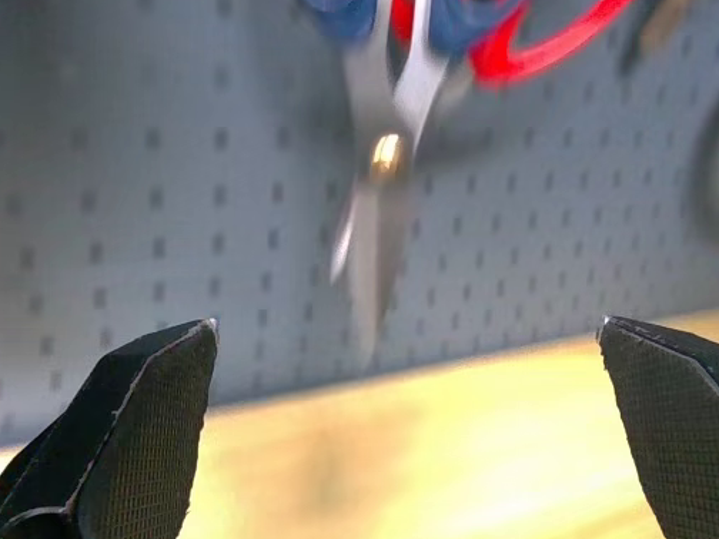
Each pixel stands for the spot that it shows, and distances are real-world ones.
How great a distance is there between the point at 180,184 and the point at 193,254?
0.121ft

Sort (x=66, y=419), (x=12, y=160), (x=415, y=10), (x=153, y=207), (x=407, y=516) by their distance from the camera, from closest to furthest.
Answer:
(x=66, y=419) → (x=415, y=10) → (x=12, y=160) → (x=153, y=207) → (x=407, y=516)

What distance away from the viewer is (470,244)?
316 millimetres

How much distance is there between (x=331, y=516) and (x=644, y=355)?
218 millimetres

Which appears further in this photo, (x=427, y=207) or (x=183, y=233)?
(x=427, y=207)

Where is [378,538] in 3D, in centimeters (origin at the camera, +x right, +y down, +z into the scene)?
(0.9, 13.0, 26.5)

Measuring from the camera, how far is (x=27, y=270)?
237 millimetres

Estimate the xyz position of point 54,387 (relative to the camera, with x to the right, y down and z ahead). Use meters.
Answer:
(-0.155, 0.060, 0.281)

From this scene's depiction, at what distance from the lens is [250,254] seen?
269 millimetres

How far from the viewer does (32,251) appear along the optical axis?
0.761ft

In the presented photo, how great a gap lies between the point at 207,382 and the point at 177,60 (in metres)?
0.146

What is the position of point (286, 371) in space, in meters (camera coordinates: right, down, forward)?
(-0.043, 0.060, 0.327)

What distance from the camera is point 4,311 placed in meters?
0.246

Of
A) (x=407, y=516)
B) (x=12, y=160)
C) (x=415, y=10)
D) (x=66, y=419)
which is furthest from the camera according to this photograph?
(x=407, y=516)

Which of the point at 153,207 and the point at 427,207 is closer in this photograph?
the point at 153,207

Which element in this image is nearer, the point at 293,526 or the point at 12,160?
the point at 12,160

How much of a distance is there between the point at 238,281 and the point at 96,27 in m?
0.127

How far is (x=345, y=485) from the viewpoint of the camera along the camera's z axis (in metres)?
0.283

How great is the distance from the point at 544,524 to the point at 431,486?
2.43 inches

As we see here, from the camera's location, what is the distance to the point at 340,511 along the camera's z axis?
0.272 m

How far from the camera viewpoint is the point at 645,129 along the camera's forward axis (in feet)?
1.011

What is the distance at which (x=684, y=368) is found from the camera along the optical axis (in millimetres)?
79
